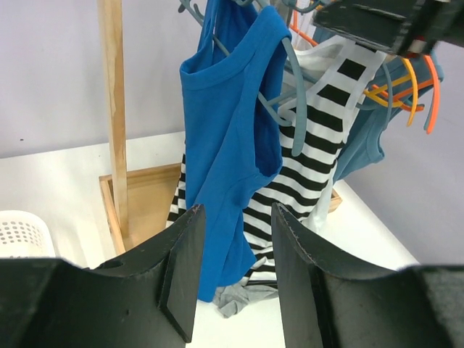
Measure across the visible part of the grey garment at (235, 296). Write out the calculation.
Actual size: about 10.1 cm
Endpoints: (217, 305), (263, 285)
Apparent size = sqrt((263 - 217)^2 + (305 - 285)^2) = 50 px
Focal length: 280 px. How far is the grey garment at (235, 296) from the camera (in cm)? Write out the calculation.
Distance from the camera = focal length * actual size / apparent size = 280 * 10.1 / 50 = 56.6 cm
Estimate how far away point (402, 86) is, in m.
0.398
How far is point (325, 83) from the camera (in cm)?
39.7
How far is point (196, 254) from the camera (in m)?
0.119
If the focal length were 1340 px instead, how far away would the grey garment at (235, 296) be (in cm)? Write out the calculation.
Distance from the camera = focal length * actual size / apparent size = 1340 * 10.1 / 50 = 270.7 cm
